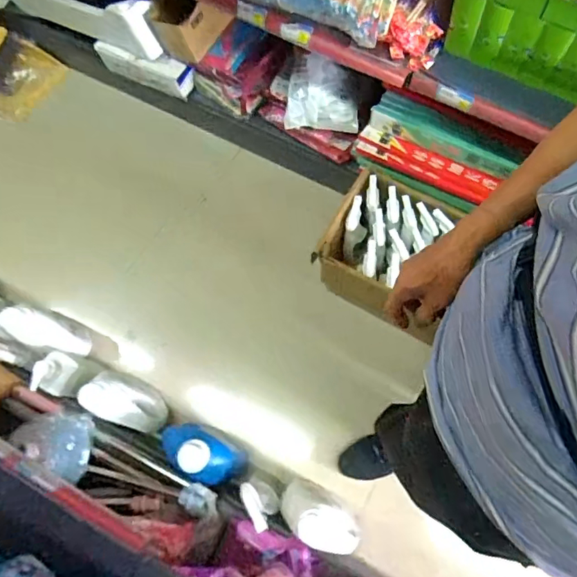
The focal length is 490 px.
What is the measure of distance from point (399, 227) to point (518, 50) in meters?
0.511

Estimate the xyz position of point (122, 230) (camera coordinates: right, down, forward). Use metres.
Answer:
(-0.627, -0.247, 2.038)

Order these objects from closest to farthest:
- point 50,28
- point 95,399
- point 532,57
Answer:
point 532,57, point 95,399, point 50,28

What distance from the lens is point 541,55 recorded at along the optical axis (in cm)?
79.9

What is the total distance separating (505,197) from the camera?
462 millimetres

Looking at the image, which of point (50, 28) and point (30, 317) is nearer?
point (30, 317)

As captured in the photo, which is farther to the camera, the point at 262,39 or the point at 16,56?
the point at 16,56

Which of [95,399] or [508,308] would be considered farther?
[95,399]

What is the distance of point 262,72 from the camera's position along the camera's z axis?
1300 millimetres

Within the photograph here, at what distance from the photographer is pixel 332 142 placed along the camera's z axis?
1.306 meters

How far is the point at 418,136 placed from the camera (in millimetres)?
1158

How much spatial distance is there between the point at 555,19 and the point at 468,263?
552 millimetres

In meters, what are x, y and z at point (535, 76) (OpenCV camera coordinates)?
(0.476, -0.407, 0.842)

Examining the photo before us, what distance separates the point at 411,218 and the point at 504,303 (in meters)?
0.835

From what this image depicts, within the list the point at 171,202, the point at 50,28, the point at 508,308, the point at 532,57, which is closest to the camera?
the point at 508,308

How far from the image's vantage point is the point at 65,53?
1681 millimetres

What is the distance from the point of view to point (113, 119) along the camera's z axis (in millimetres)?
1817

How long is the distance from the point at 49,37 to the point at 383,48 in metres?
1.241

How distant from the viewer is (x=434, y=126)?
1136 mm

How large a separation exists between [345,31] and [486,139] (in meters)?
0.447

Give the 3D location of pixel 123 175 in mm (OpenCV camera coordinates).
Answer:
(-602, -437, 1920)

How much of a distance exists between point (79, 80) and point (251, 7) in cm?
101.6

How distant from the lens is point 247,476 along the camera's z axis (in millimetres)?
1264
